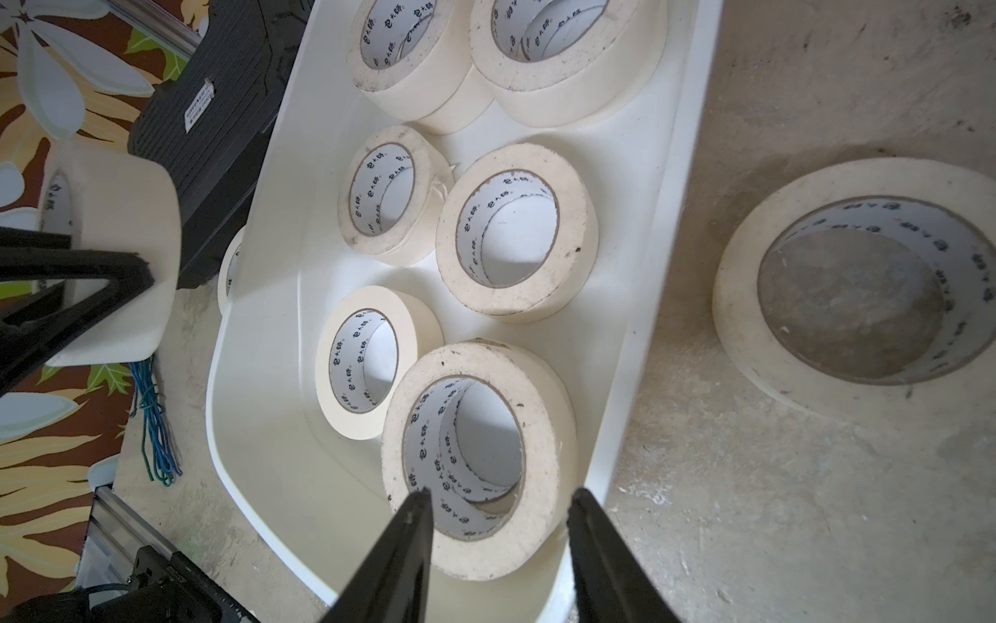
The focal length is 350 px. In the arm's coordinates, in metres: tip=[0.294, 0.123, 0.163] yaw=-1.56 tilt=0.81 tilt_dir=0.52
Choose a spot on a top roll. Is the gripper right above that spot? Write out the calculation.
Top roll: pixel (562, 57)
Where the gripper would land: (606, 444)
Error right in the picture ≈ 0.003 m
Error up in the picture ≈ 0.208 m
Picture right, in the arm's axes = (cos(yaw), sin(yaw)) = (cos(-1.56), sin(-1.56)) = (0.011, -1.000)
Picture up, in the arm's axes = (-sin(yaw), cos(yaw)) = (1.000, 0.011)
Move = error right × picture right + error up × picture up = 0.003 × (0.011, -1.000) + 0.208 × (1.000, 0.011) = (0.208, -0.001) m
New position = tip + move = (0.294, 0.123) + (0.208, -0.001) = (0.502, 0.122) m
Distance to move = √(0.208² + (-0.001)²) = 0.208 m
Lined up (within 0.02 m)? 0.208 ≥ 0.02, so no
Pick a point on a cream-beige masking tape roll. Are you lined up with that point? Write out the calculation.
Cream-beige masking tape roll: pixel (485, 543)
Where the gripper would land: (606, 444)
Error right in the picture ≈ -0.048 m
Error up in the picture ≈ -0.039 m
Picture right, in the arm's axes = (cos(yaw), sin(yaw)) = (cos(-1.56), sin(-1.56)) = (0.011, -1.000)
Picture up, in the arm's axes = (-sin(yaw), cos(yaw)) = (1.000, 0.011)
Move = error right × picture right + error up × picture up = -0.048 × (0.011, -1.000) + (-0.039) × (1.000, 0.011) = (-0.040, 0.048) m
New position = tip + move = (0.294, 0.123) + (-0.040, 0.048) = (0.254, 0.171) m
Distance to move = √((-0.040)² + 0.048²) = 0.062 m
Lined up (within 0.02 m)? 0.062 ≥ 0.02, so no
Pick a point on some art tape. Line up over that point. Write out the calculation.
Art tape: pixel (811, 206)
Where the gripper would land: (606, 444)
Error right in the picture ≈ 0.111 m
Error up in the picture ≈ 0.114 m
Picture right, in the arm's axes = (cos(yaw), sin(yaw)) = (cos(-1.56), sin(-1.56)) = (0.011, -1.000)
Picture up, in the arm's axes = (-sin(yaw), cos(yaw)) = (1.000, 0.011)
Move = error right × picture right + error up × picture up = 0.111 × (0.011, -1.000) + 0.114 × (1.000, 0.011) = (0.115, -0.110) m
New position = tip + move = (0.294, 0.123) + (0.115, -0.110) = (0.409, 0.013) m
Distance to move = √(0.115² + (-0.110)²) = 0.159 m
Lined up before the move (within 0.02 m)? 0.159 ≥ 0.02, so no
